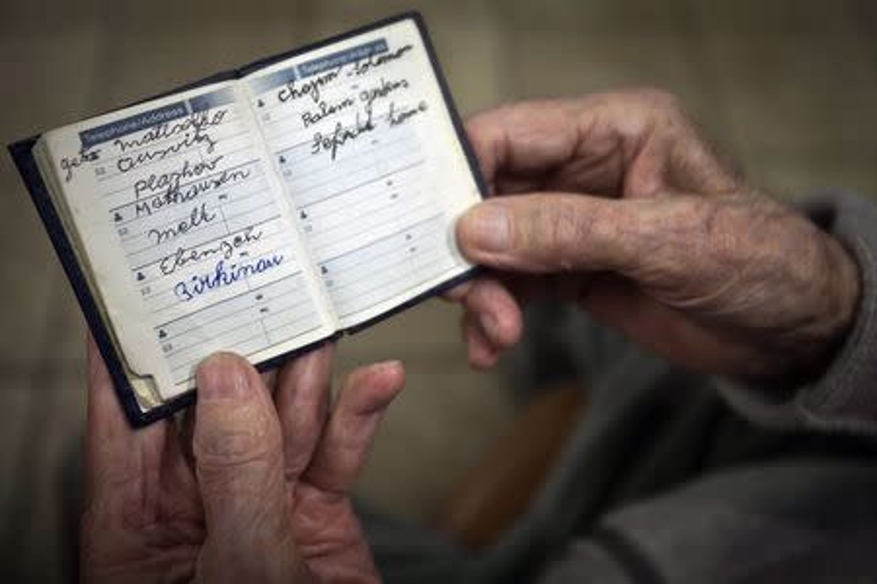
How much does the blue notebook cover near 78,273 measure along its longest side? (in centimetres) 11.0cm
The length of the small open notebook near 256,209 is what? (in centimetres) 11.5cm
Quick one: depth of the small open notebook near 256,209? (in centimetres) 26.9cm
